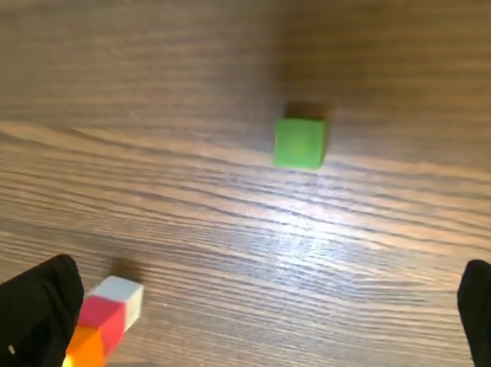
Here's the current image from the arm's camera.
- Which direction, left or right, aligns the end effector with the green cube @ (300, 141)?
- right
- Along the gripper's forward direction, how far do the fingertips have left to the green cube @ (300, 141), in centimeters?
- 12.6 centimeters
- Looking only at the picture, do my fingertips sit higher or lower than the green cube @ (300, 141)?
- lower
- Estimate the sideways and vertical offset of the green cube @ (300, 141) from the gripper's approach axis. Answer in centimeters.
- right: 1.6 centimeters, then down: 2.1 centimeters
